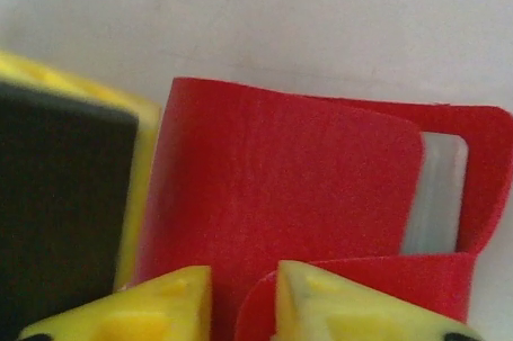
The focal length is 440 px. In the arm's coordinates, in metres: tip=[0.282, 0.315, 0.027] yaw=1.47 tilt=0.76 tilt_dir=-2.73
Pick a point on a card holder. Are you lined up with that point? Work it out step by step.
Card holder: pixel (277, 186)
Going straight down, the gripper lands at: (256, 284)
Gap right in the image ≈ 0.004 m
Gap up in the image ≈ 0.022 m
Image right, in the arm's axes = (cos(yaw), sin(yaw)) = (cos(1.47), sin(1.47)) = (0.101, 0.995)
Image up, in the arm's axes = (-sin(yaw), cos(yaw)) = (-0.995, 0.101)
Move = gap right · image right + gap up · image up = 0.004 · (0.101, 0.995) + 0.022 · (-0.995, 0.101) = (-0.021, 0.006) m
Goal = tip + move = (0.282, 0.315) + (-0.021, 0.006) = (0.261, 0.321) m
Distance to move = √((-0.021)² + 0.006²) = 0.022 m
Lined up (within 0.02 m)? 0.022 ≥ 0.02, so no
